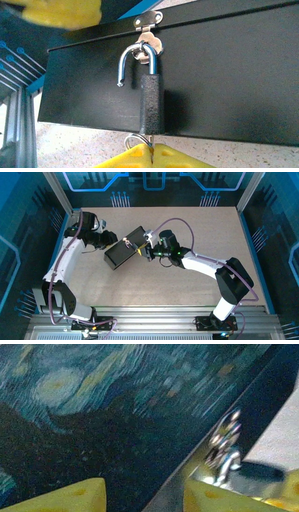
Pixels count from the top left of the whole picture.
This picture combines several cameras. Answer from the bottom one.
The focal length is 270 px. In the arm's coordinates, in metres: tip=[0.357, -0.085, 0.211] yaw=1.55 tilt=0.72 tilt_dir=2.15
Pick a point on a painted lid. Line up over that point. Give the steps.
Painted lid: pixel (127, 363)
Where the gripper would land: (127, 482)
Gap right in the image: about 0.028 m
Gap up in the image: about 0.048 m
Image right, in the arm's axes = (cos(yaw), sin(yaw)) = (cos(1.55), sin(1.55)) = (0.021, 1.000)
Image up, in the arm's axes = (-sin(yaw), cos(yaw)) = (-1.000, 0.021)
Move = gap right * image right + gap up * image up = 0.028 * (0.021, 1.000) + 0.048 * (-1.000, 0.021) = (-0.047, 0.029) m
New position = tip + move = (0.357, -0.085) + (-0.047, 0.029) = (0.310, -0.056) m
Distance to move = sqrt((-0.047)^2 + 0.029^2) = 0.055 m
Lined up before the move (within 0.02 m)? 0.055 >= 0.02, so no
